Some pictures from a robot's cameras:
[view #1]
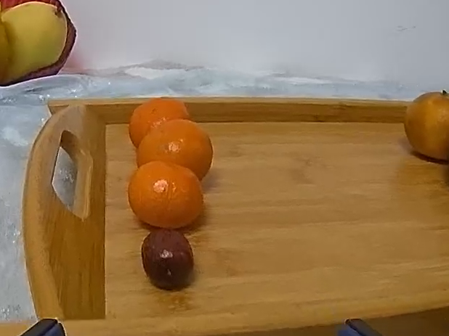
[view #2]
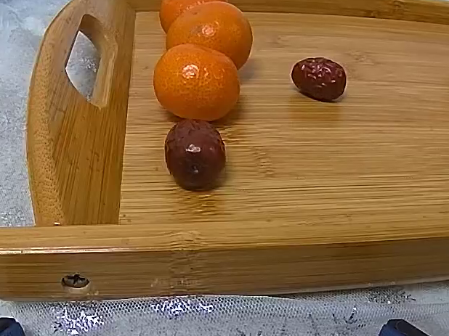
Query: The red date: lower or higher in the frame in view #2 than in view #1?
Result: higher
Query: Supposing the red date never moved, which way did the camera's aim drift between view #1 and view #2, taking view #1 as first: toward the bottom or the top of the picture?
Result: the bottom
